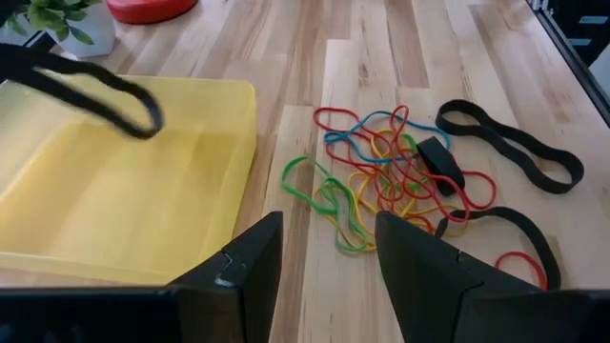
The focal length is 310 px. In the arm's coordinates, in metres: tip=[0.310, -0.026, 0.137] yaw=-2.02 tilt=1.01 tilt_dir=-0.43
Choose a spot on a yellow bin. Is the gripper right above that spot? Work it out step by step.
Yellow bin: pixel (119, 204)
Going straight down, the gripper lands at: (328, 323)
Gap right in the picture ~ -0.194 m
Gap up in the picture ~ 0.103 m
Picture right, in the arm's axes = (cos(yaw), sin(yaw)) = (cos(-2.02), sin(-2.02)) = (-0.434, -0.901)
Picture up, in the arm's axes = (-sin(yaw), cos(yaw)) = (0.901, -0.434)
Move = gap right * picture right + gap up * picture up = -0.194 * (-0.434, -0.901) + 0.103 * (0.901, -0.434) = (0.177, 0.130) m
Target = tip + move = (0.310, -0.026) + (0.177, 0.130) = (0.487, 0.104) m
Distance to move = sqrt(0.177**2 + 0.130**2) = 0.220 m
Lined up (within 0.02 m)? 0.220 >= 0.02, so no
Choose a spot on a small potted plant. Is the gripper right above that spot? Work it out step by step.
Small potted plant: pixel (77, 22)
Going straight down, the gripper lands at: (328, 323)
Gap right in the picture ~ -0.292 m
Gap up in the picture ~ 0.320 m
Picture right, in the arm's axes = (cos(yaw), sin(yaw)) = (cos(-2.02), sin(-2.02)) = (-0.434, -0.901)
Picture up, in the arm's axes = (-sin(yaw), cos(yaw)) = (0.901, -0.434)
Move = gap right * picture right + gap up * picture up = -0.292 * (-0.434, -0.901) + 0.320 * (0.901, -0.434) = (0.415, 0.124) m
Target = tip + move = (0.310, -0.026) + (0.415, 0.124) = (0.725, 0.098) m
Distance to move = sqrt(0.415**2 + 0.124**2) = 0.433 m
Lined up (within 0.02 m)? 0.433 >= 0.02, so no
